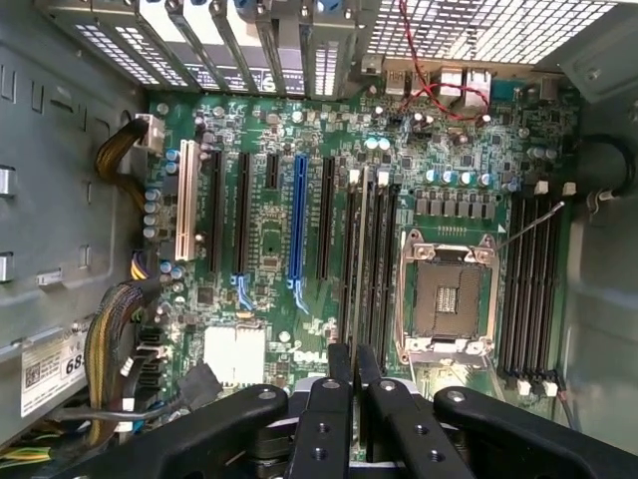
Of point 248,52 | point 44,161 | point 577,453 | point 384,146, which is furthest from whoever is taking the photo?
point 384,146

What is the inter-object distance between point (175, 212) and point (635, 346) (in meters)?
0.32

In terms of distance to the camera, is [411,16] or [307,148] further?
[307,148]

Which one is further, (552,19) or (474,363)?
(474,363)

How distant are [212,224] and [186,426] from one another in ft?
0.68

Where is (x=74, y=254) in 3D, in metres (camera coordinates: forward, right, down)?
(0.222, -0.139, 0.006)

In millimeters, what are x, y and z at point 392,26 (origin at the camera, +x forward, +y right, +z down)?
(213, 41, -119)

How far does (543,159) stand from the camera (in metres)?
0.29

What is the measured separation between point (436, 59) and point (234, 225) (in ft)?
0.58

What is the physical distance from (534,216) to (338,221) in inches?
5.80

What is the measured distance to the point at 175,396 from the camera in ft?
0.76

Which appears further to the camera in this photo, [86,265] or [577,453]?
[86,265]

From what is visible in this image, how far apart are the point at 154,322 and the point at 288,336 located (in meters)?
0.10

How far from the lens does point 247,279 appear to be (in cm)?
29.1

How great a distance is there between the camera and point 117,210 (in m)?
0.26

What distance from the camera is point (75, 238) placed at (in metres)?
0.22

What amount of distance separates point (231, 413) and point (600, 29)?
0.794 ft

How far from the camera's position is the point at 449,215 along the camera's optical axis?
0.948 feet

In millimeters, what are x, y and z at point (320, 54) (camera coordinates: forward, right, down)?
(210, 1, -102)

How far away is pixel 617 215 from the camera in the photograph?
0.26 metres

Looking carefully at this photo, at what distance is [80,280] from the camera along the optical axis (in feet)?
0.75

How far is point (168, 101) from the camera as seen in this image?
285mm

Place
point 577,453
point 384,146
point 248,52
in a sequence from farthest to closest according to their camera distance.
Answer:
point 384,146 → point 248,52 → point 577,453
